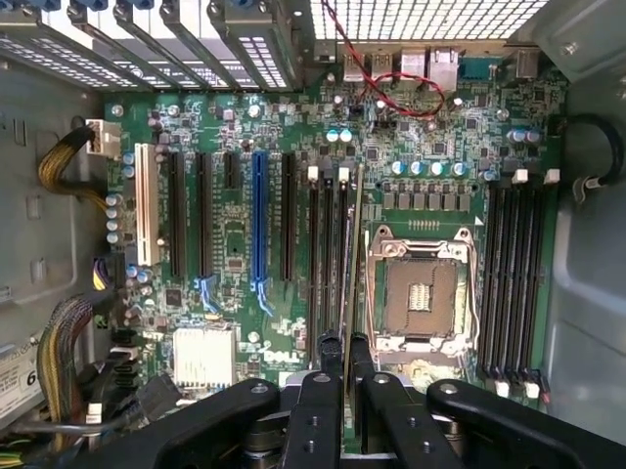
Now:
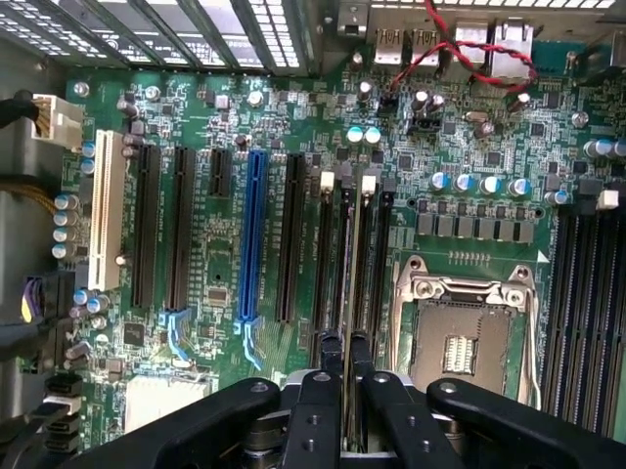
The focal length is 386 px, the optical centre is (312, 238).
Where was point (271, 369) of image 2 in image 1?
[280, 317]
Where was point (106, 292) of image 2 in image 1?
[150, 267]
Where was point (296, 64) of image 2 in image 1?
[284, 85]
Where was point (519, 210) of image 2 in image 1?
[460, 186]
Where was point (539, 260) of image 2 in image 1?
[476, 223]
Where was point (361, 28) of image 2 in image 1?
[331, 57]
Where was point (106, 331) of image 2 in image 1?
[152, 296]
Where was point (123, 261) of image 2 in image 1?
[163, 242]
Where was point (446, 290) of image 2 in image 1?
[407, 250]
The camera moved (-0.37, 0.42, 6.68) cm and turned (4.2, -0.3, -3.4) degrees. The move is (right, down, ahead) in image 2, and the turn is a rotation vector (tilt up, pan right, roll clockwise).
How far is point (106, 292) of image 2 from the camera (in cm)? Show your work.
Match in image 1: (150, 267)
Lens distortion: small
Corrected for the turn = (150, 267) rotated by (-4.2, 0.3, 3.4) degrees = (149, 286)
Parallax in x = 149 − 106 = 43 px
Pixels from centre = 149 − 312 = -163 px
Depth = (focal length × move right − pixels from centre × move ahead) / parallax = (386 × (-0.37) − (-163) × 6.68) / 43 = (-142.82 − (-1088.84)) / 43 = 946.02 / 43 = 22.0 cm
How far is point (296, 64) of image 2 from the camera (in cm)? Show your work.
Match in image 1: (284, 85)
Lens distortion: small
Corrected for the turn = (284, 85) rotated by (-4.2, 0.3, 3.4) degrees = (295, 116)
Parallax in y = 116 − 64 = 52 px
Pixels from centre = 116 − 238 = -122 px
Depth = (focal length × move down − pixels from centre × move ahead) / parallax = (386 × 0.42 − (-122) × 6.68) / 52 = (162.12 − (-814.96)) / 52 = 977.08 / 52 = 18.8 cm
